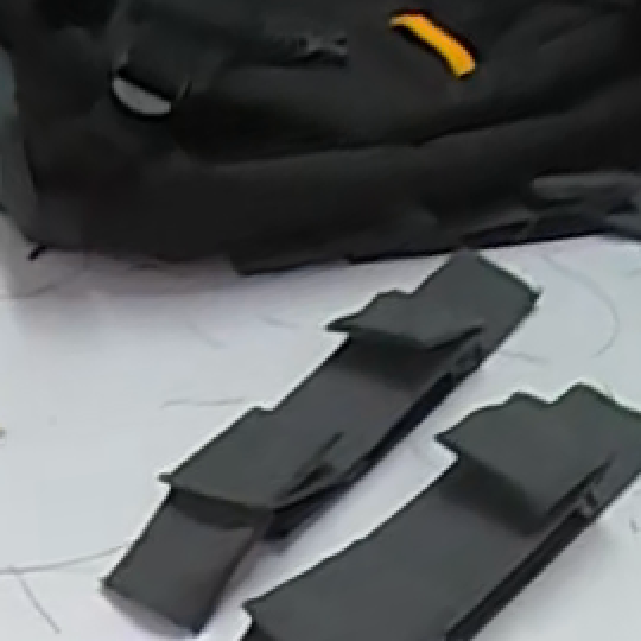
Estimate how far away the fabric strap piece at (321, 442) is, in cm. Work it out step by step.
Edge pixels: (129, 602), (494, 261)
True span ≈ 18.6 cm
Apparent span = sqrt((494 - 129)^2 + (602 - 261)^2) = 500 px
Focal length ≈ 1400 px
Depth = focal length * true span / apparent span = 1400 * 18.6 / 500 = 52.1 cm
